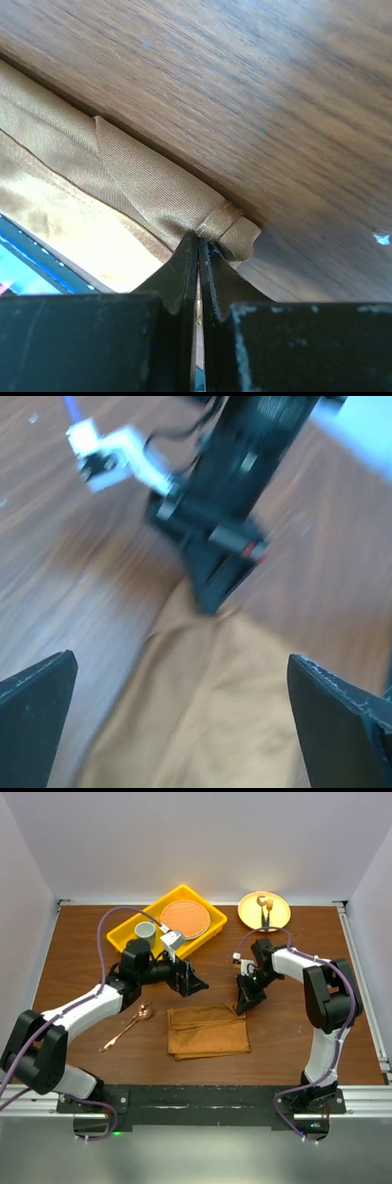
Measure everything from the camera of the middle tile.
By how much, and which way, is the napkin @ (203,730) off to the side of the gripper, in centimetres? right: 1.2 cm
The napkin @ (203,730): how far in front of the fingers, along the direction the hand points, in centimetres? 4.9 cm
